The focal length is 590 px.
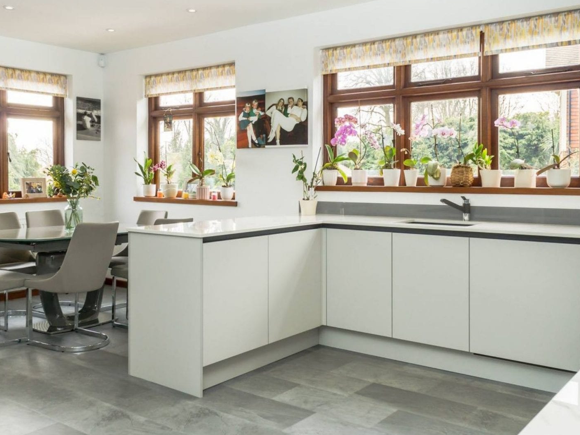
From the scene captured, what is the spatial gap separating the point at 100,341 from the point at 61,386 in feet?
3.21

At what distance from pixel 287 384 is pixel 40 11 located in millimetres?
3819

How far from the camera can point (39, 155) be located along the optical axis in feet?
21.4

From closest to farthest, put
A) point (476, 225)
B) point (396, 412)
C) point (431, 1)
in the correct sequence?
point (396, 412) < point (476, 225) < point (431, 1)

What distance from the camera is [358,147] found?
5187 millimetres

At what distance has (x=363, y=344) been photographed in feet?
13.8

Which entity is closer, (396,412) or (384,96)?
(396,412)

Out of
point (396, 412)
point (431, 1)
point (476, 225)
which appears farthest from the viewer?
point (431, 1)

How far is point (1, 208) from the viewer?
6.06 m

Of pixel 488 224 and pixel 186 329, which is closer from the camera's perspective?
pixel 186 329

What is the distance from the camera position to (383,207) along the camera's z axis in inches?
193

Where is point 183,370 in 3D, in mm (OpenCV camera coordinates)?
(-613, 873, 3361)

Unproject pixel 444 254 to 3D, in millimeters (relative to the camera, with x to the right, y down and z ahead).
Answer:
(967, 232, 3734)

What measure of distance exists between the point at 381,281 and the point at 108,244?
1957 mm

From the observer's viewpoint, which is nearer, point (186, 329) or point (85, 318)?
point (186, 329)

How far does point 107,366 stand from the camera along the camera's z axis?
3.83m

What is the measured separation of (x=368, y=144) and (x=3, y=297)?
13.5 ft

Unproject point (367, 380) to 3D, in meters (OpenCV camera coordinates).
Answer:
(0.47, 0.99, 3.62)

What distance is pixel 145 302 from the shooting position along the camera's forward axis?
3522 mm

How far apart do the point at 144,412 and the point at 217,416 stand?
0.39 meters

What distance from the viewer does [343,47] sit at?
511 cm

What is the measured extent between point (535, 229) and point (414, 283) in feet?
2.64

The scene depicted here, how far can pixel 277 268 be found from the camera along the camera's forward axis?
3.84 metres
